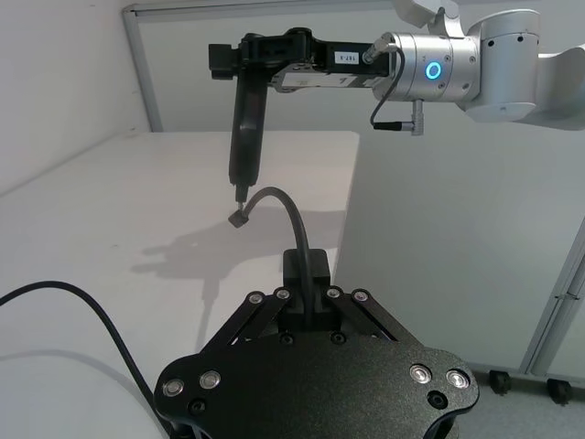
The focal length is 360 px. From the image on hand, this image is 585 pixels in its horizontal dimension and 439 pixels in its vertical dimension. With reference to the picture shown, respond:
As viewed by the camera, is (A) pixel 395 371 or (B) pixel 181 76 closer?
(A) pixel 395 371

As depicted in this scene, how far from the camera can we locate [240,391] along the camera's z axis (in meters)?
0.094

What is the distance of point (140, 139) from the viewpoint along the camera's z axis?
28.91 inches

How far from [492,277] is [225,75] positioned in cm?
77.9

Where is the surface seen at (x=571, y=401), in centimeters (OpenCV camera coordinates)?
(70.7, 46.0, 90.4)

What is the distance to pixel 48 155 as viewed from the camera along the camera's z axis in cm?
59.7

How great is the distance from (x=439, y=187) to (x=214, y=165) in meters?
0.473

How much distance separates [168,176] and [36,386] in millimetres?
362

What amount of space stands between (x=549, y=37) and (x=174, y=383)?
0.769 meters

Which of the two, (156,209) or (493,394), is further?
(493,394)

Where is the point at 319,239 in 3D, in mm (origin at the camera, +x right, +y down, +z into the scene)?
(27, 20, 373)

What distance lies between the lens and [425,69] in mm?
299

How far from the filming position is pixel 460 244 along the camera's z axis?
0.807m

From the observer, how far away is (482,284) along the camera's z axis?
84.0 centimetres

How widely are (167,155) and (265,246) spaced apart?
360 mm

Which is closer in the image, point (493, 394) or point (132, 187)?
point (132, 187)

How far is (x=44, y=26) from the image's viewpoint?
560 millimetres

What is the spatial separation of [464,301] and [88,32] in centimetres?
98.3

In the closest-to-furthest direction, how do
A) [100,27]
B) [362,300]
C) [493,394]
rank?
[362,300]
[100,27]
[493,394]

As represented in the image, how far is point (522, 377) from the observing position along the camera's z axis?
93.8 cm

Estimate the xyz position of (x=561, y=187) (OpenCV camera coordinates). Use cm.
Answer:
(53.0, -6.2, 70.2)

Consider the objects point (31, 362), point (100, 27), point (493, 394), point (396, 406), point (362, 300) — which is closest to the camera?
point (396, 406)

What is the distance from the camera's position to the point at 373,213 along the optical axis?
2.704 ft
